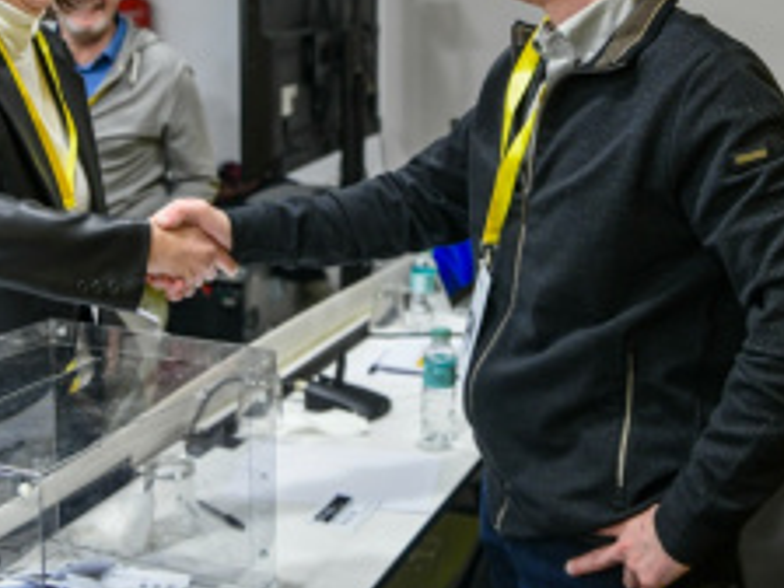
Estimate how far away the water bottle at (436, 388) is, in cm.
196.6
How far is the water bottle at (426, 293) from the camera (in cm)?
261.8
